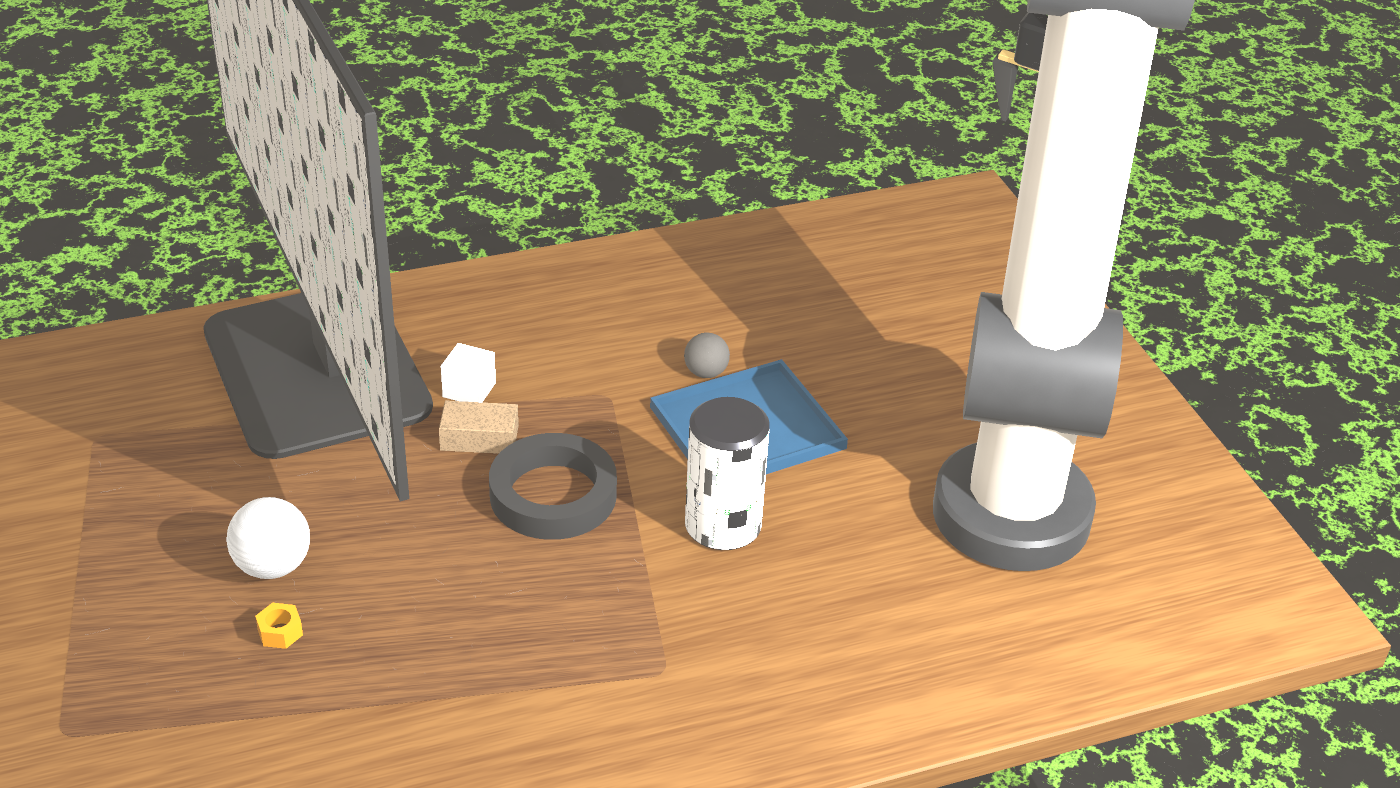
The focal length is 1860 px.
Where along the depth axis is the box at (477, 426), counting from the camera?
1.65 m.
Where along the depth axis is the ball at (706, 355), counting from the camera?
1.73 m.
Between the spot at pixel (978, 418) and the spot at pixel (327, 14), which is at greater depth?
The spot at pixel (327, 14).
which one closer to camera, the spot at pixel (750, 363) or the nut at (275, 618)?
The nut at (275, 618).
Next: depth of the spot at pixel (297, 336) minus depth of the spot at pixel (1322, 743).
-0.70 m.
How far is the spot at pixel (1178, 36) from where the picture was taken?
3.92 m.
